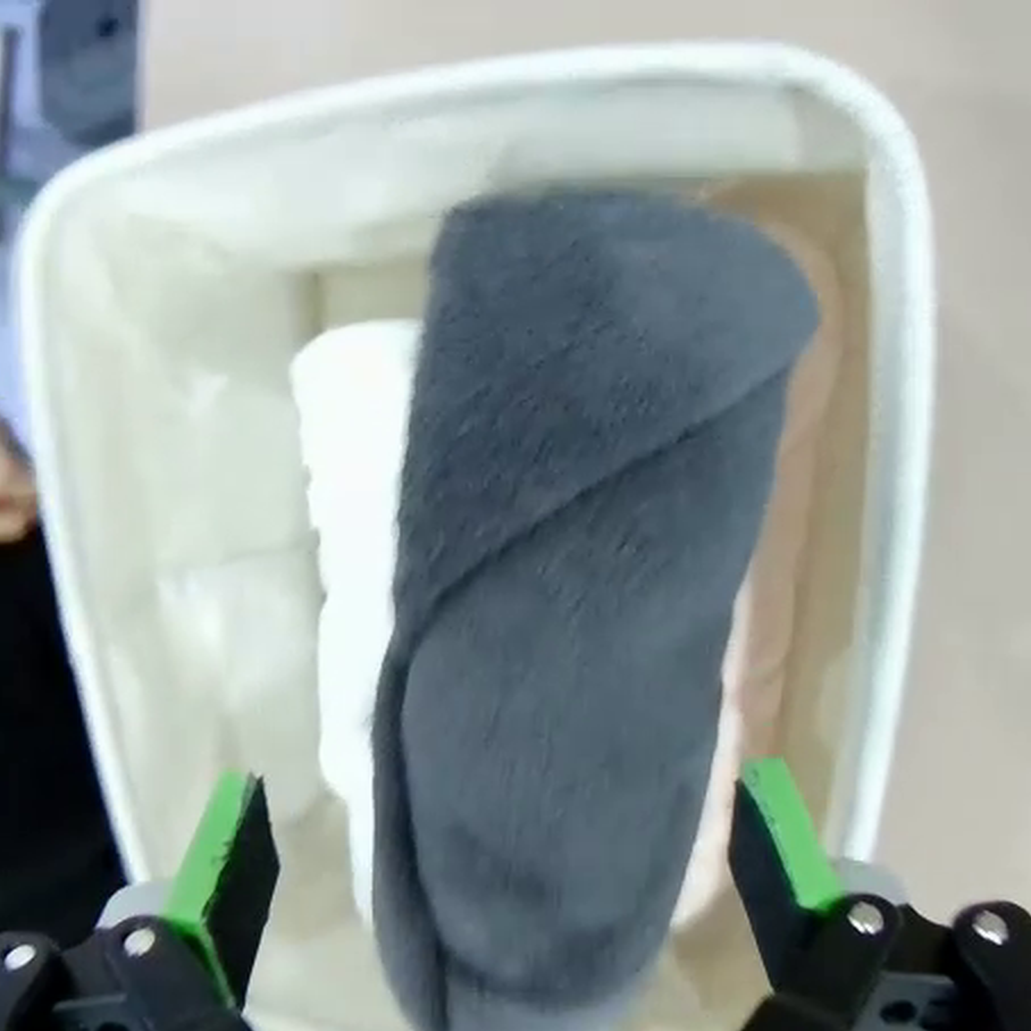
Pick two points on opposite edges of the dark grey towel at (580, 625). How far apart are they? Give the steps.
True span ≈ 6.7 cm
Edge pixels: (393, 599), (726, 647)
Span in the image = √((726 - 393)² + (647 - 599)²) = 336 px
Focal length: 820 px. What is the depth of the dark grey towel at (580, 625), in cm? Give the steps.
Depth = focal length × true span / span in the image = 820 × 6.7 / 336 = 16.4 cm
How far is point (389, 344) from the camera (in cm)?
22.8
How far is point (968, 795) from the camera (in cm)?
27.0
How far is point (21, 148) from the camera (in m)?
1.333
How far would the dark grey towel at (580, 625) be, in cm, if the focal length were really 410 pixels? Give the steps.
Depth = focal length × true span / span in the image = 410 × 6.7 / 336 = 8.2 cm
